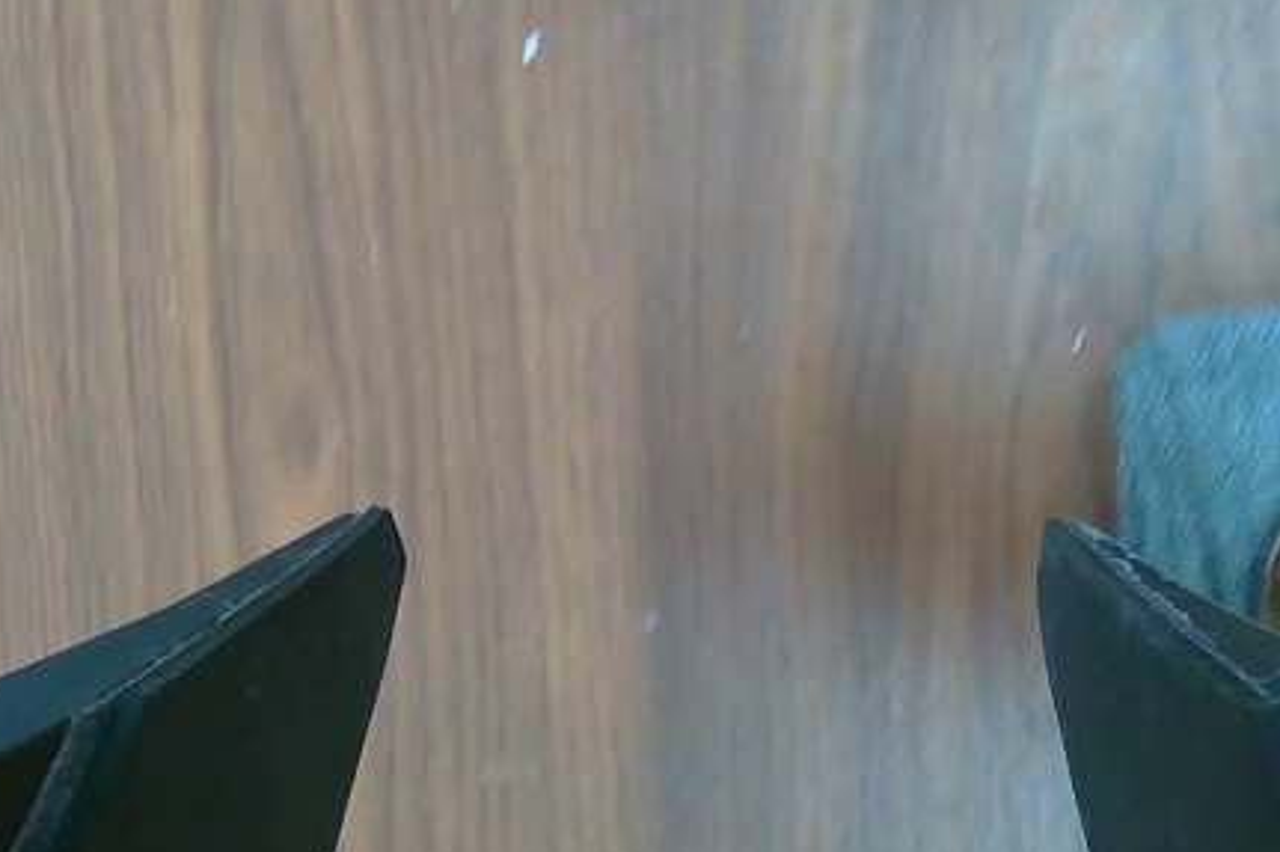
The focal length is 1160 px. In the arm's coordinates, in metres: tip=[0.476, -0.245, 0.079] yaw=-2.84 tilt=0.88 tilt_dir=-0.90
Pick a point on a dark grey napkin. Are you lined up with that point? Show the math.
Dark grey napkin: pixel (1245, 408)
Spot straight below the gripper: (862, 483)
Offset right in the image ≈ 0.063 m
Offset up in the image ≈ 0.018 m
Image right, in the arm's axes = (cos(yaw), sin(yaw)) = (cos(-2.84), sin(-2.84)) = (-0.955, -0.297)
Image up, in the arm's axes = (-sin(yaw), cos(yaw)) = (0.297, -0.955)
Move = offset right × image right + offset up × image up = 0.063 × (-0.955, -0.297) + 0.018 × (0.297, -0.955) = (-0.055, -0.036) m
Target = tip + move = (0.476, -0.245) + (-0.055, -0.036) = (0.421, -0.281) m
Length of the move = √((-0.055)² + (-0.036)²) = 0.066 m
Lined up (within 0.02 m)? 0.066 ≥ 0.02, so no
